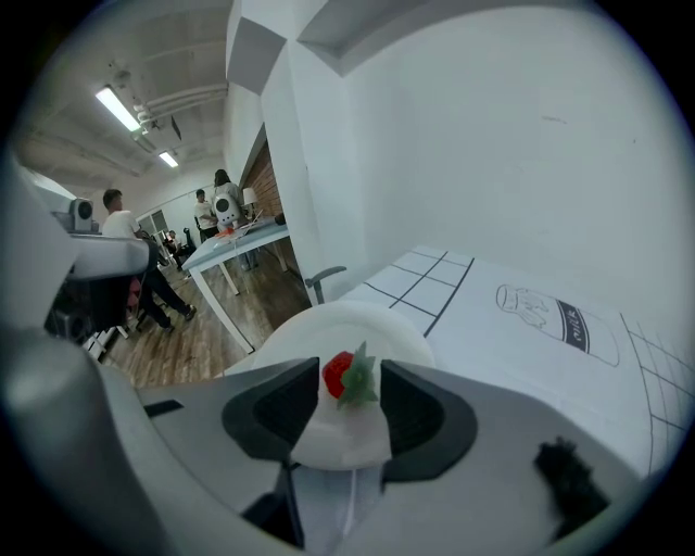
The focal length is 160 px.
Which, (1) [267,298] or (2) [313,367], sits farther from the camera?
(1) [267,298]

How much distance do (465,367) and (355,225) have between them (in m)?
0.60

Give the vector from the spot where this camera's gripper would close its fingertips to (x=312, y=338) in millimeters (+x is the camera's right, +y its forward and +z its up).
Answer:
(-32, 54, -11)

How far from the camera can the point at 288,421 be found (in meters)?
0.07

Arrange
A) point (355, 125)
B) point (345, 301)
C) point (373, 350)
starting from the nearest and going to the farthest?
point (373, 350) < point (345, 301) < point (355, 125)

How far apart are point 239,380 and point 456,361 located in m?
0.16

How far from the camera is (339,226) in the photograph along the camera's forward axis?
0.60 metres

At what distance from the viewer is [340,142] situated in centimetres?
48.0

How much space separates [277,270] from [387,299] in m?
2.27

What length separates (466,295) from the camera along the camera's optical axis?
0.608ft

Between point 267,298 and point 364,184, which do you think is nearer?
point 364,184

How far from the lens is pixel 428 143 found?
32.8 cm

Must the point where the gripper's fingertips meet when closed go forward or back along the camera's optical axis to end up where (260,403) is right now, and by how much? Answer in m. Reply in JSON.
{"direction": "back", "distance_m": 0.055}

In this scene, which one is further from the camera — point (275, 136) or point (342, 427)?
point (275, 136)

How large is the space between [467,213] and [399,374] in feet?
1.39

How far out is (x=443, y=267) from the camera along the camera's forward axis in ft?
0.82

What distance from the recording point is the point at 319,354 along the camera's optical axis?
145mm

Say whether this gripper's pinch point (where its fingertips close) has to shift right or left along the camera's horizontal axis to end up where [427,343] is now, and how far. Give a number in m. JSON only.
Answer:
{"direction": "right", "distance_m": 0.077}

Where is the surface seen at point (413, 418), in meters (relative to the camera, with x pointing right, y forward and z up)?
(0.031, 0.063, -0.071)

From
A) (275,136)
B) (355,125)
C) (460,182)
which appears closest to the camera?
(460,182)

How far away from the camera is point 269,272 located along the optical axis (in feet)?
7.24

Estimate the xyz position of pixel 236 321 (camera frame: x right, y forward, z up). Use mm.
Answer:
(-1100, 1370, -441)

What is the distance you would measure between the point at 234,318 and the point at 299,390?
1.79m

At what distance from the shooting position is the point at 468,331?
143mm

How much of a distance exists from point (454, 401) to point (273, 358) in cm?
14.7

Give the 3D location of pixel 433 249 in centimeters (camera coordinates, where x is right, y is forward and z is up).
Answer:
(17.2, 31.3, 5.6)

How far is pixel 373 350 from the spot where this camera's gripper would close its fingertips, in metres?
0.05
